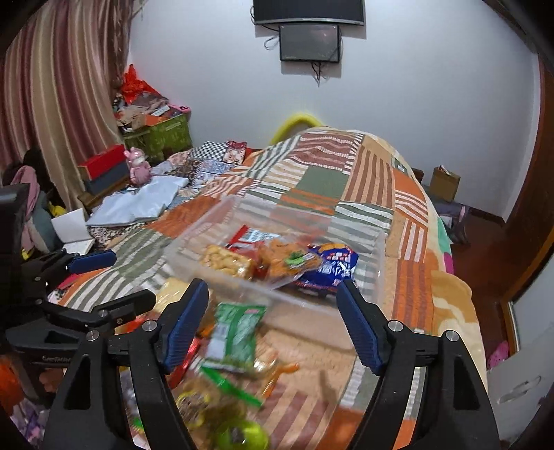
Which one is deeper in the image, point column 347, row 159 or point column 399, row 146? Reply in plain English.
Point column 399, row 146, by depth.

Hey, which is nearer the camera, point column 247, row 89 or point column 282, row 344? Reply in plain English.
Point column 282, row 344 sits closer.

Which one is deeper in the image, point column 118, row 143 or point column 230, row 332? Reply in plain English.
Point column 118, row 143 is further away.

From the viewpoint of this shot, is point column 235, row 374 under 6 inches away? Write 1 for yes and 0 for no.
0

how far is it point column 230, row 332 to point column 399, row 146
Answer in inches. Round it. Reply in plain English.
Estimated: 64 inches.

